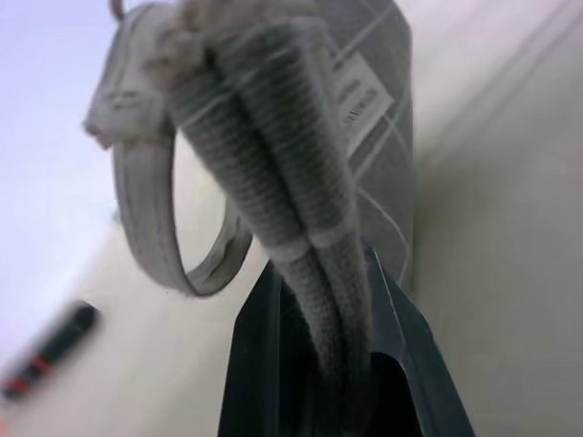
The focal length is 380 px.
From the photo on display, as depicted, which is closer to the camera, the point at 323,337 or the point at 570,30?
the point at 323,337

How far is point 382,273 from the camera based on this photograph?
72 millimetres

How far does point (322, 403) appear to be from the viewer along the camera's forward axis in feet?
0.20

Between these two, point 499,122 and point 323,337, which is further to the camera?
point 499,122

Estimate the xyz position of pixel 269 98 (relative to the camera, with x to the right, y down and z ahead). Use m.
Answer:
(-0.003, -0.017, 0.054)

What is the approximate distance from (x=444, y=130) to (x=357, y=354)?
0.600ft

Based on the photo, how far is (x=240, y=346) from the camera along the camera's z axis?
0.06m

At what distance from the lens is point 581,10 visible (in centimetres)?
19.8

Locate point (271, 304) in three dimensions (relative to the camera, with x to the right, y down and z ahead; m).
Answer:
(-0.003, 0.015, 0.066)

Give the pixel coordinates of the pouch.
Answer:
(300, 178)

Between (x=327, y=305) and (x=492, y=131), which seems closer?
(x=327, y=305)

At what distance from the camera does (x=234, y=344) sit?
6.1cm

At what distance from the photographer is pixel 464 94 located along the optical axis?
0.22 metres

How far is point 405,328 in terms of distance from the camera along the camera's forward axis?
0.06 metres

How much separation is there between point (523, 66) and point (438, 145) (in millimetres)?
61

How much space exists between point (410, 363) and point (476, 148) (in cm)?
15.4

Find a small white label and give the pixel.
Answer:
[362,99]

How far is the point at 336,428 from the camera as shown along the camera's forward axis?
0.206 feet

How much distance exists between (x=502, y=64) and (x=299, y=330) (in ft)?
0.72
